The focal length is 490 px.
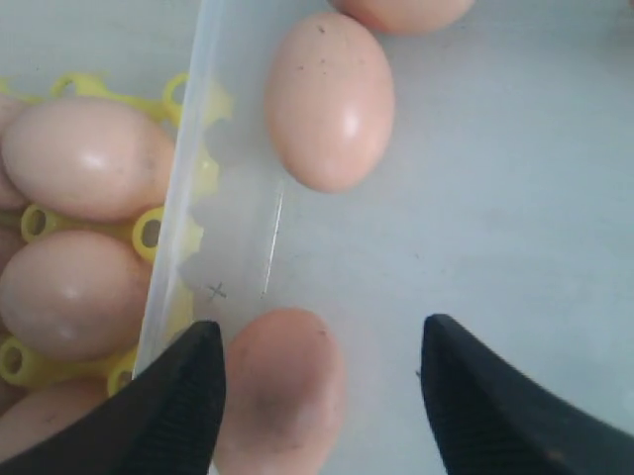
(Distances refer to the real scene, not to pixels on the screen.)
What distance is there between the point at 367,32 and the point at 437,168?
0.174ft

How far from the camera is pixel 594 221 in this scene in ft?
0.504

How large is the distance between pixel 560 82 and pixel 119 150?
14.3 cm

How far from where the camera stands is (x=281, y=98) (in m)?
0.146

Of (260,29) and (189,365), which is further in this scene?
(260,29)

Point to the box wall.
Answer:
[188, 147]

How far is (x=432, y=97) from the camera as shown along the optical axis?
175 mm

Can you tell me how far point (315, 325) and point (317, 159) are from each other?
5.1cm

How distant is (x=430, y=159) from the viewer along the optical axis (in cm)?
17.3

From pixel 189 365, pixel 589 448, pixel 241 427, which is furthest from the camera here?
pixel 241 427

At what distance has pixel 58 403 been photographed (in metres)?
0.150

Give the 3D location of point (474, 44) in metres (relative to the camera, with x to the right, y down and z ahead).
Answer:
(0.055, -0.061, 0.172)

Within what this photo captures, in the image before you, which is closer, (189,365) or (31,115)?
(189,365)

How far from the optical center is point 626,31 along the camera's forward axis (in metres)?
0.156

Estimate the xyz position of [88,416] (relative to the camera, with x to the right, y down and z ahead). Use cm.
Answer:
(-3.6, 3.1, 7.8)

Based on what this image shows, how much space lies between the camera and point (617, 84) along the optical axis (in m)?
0.155

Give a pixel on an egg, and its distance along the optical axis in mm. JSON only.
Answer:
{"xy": [283, 385], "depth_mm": 137}

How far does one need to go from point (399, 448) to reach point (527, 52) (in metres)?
0.141

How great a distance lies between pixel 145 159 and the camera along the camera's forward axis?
15.8cm
